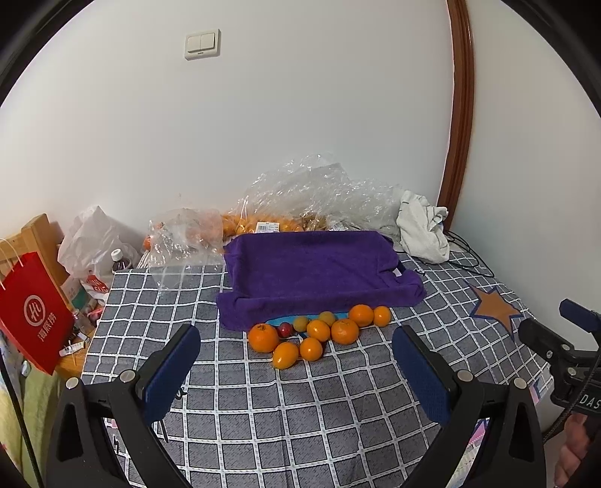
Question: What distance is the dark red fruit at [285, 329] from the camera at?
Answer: Around 13 inches.

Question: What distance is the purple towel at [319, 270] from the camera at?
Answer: Around 18 inches.

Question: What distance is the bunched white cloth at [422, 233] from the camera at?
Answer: Around 19 inches.

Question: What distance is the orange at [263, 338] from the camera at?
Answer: Around 12 inches.

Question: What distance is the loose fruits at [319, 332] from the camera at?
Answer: Around 13 inches.

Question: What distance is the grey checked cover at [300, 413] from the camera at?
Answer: Around 9 inches.

